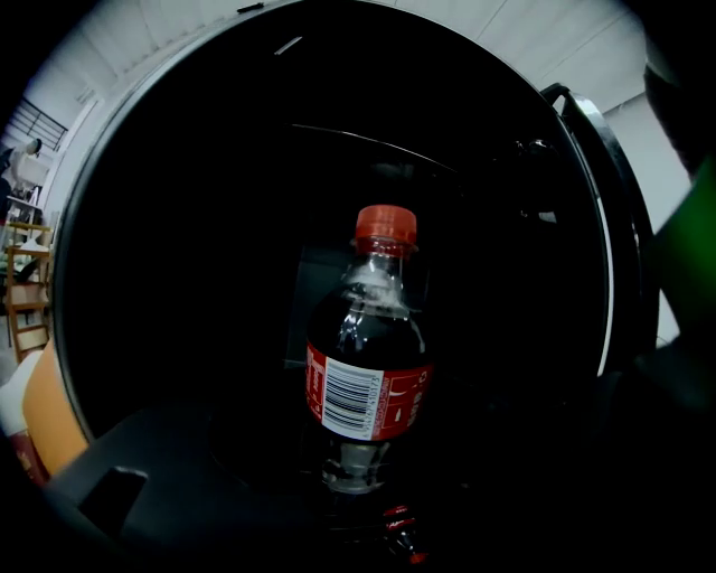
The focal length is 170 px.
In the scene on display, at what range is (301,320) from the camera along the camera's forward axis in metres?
0.309

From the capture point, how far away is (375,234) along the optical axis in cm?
6.7

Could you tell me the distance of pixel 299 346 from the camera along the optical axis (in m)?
0.304

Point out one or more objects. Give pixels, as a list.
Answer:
- bottle (370,382)

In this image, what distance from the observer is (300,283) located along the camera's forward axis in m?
0.312

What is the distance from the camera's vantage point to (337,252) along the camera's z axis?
328 millimetres

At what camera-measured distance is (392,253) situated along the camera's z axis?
0.068m

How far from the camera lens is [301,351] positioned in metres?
0.303
